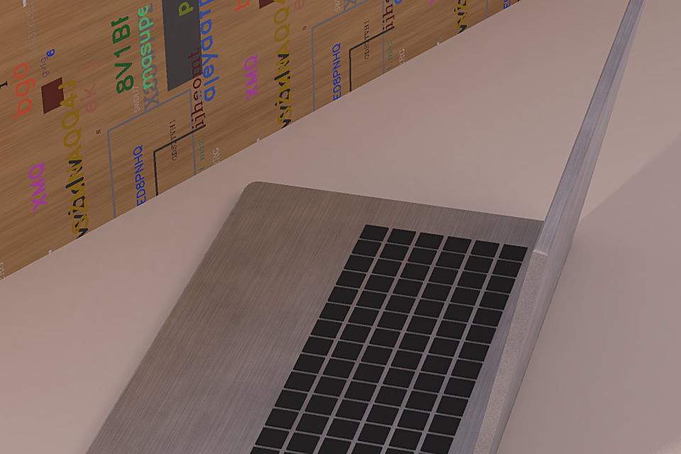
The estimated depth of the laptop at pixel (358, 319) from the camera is 4.7ft.
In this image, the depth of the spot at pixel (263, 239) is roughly 4.9ft.
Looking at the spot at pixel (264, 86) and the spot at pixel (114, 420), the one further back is the spot at pixel (264, 86).
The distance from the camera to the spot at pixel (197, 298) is 4.8ft.
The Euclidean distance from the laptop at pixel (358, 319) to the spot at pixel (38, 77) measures 0.8ft.
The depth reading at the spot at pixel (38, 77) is 4.8ft.
